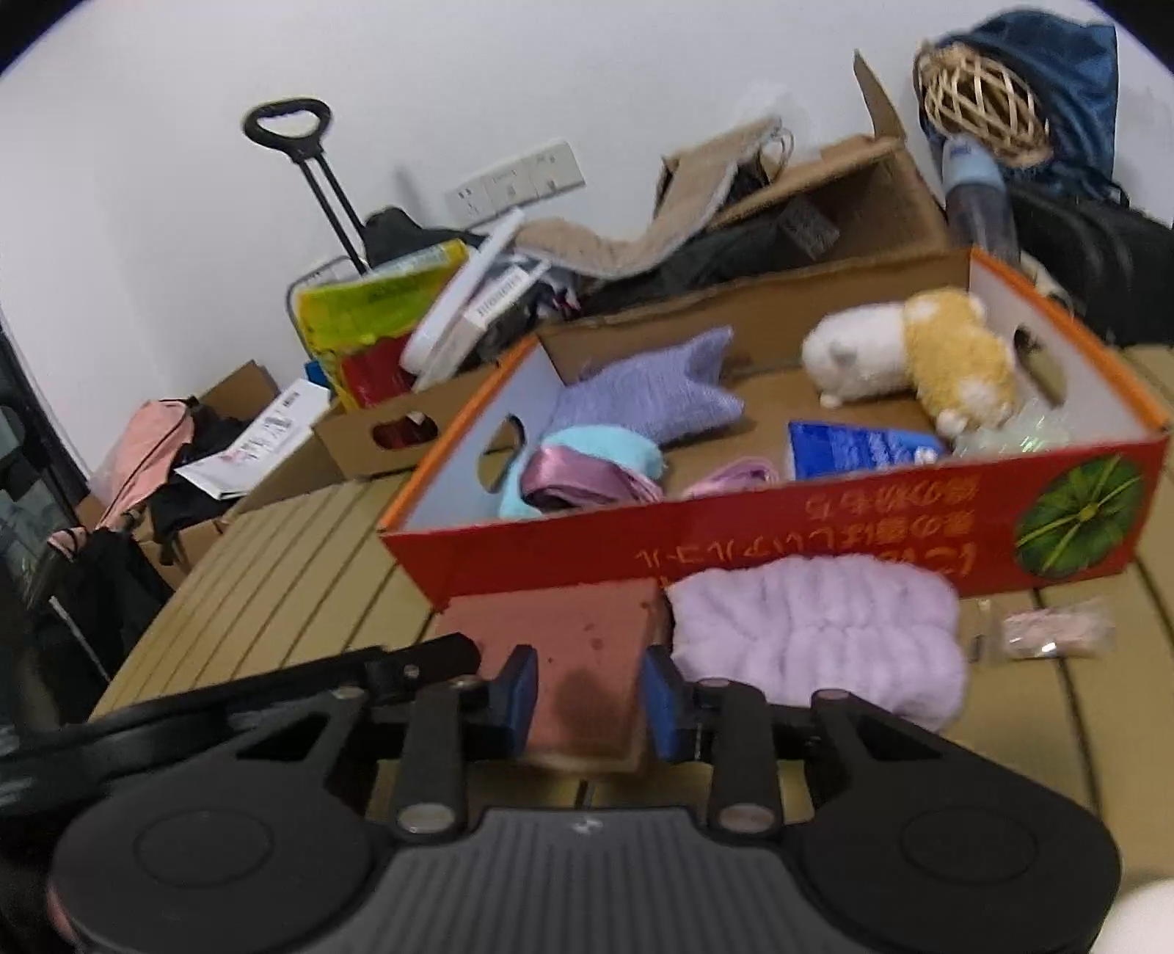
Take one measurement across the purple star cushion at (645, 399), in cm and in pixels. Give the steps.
Actual span ≈ 12.1 cm
Edges: (547, 430), (718, 377)
Span in the image = √((718 − 547)² + (430 − 377)²) = 179 px
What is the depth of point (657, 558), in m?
0.197
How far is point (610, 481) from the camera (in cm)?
21.5
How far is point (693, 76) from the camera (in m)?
0.621
